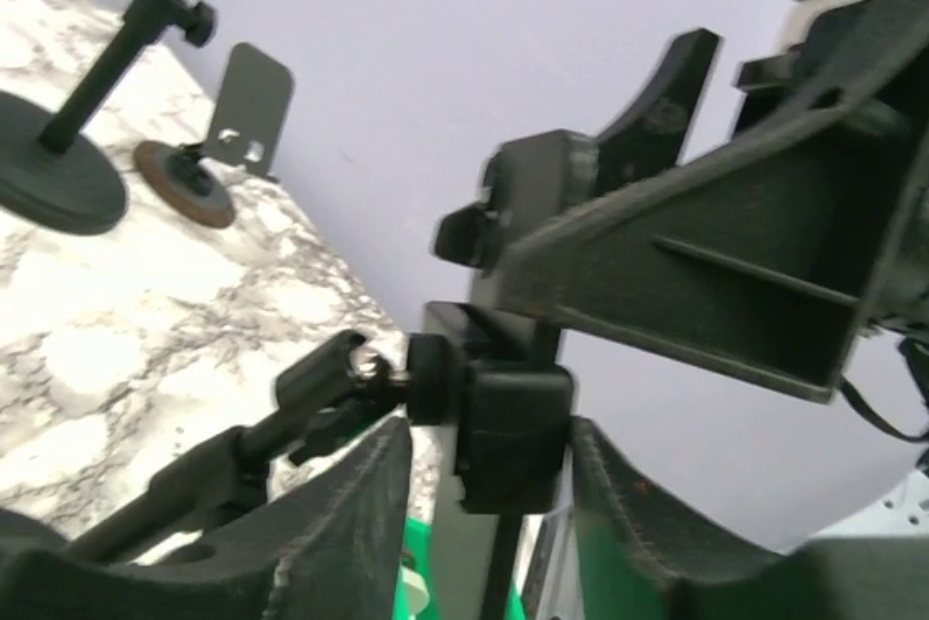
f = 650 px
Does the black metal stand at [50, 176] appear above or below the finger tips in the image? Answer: Above.
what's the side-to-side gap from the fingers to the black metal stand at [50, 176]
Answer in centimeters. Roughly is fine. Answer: 29 cm left.
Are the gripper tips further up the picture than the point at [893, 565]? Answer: Yes.
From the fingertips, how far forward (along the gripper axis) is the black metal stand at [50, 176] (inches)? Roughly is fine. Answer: 10 in.
